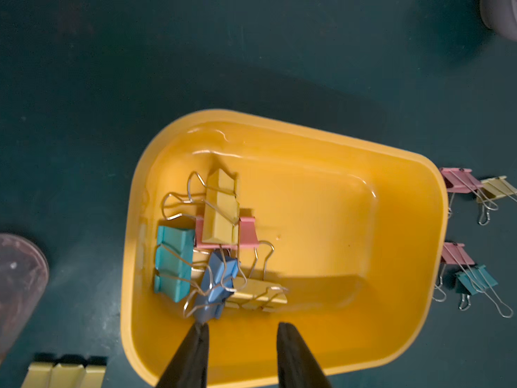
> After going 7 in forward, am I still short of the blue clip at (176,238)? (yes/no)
no
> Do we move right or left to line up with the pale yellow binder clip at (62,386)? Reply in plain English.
Left, no doubt.
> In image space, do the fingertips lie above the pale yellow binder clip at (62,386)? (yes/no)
Yes.
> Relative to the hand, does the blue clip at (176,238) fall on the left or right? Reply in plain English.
Pretty sure it's left.
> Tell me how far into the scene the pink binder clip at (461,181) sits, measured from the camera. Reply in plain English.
10.7 in from the camera.
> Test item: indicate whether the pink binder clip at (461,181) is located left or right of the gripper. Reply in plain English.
Looks like right.
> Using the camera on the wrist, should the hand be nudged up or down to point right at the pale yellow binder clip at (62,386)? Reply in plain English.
Needs to go down.
